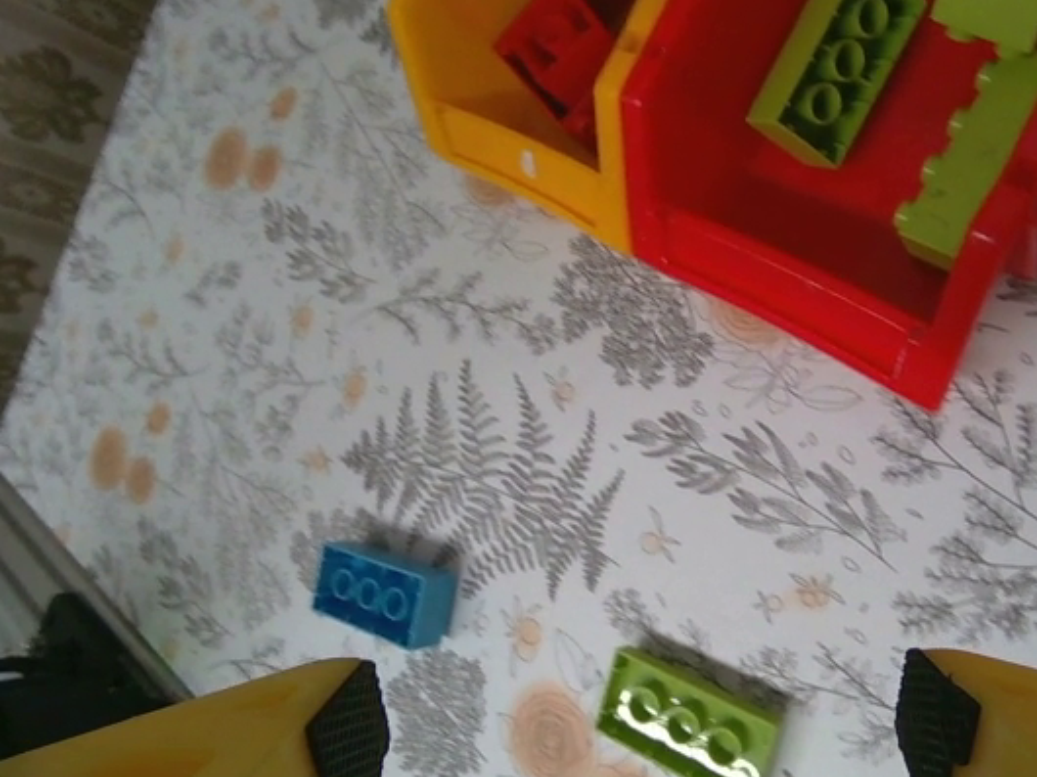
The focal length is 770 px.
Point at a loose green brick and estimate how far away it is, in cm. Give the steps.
Pixel: (695, 723)
Opposite edges: (607, 683), (773, 766)
Apparent span = √((773 - 607)² + (766 - 683)²) = 186 px
True span ≈ 6.6 cm
Distance = focal length · true span / apparent span = 770 · 6.6 / 186 = 27.3 cm
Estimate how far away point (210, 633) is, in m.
0.411
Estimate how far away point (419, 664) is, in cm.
34.0
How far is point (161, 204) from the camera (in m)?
0.489
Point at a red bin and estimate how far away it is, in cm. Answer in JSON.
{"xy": [783, 304], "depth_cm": 24.2}
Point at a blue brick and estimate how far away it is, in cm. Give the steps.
Pixel: (386, 594)
Opposite edges: (371, 632), (395, 557)
Apparent span = √((395 - 371)² + (632 - 557)²) = 79 px
True span ≈ 3.5 cm
Distance = focal length · true span / apparent span = 770 · 3.5 / 79 = 34.1 cm
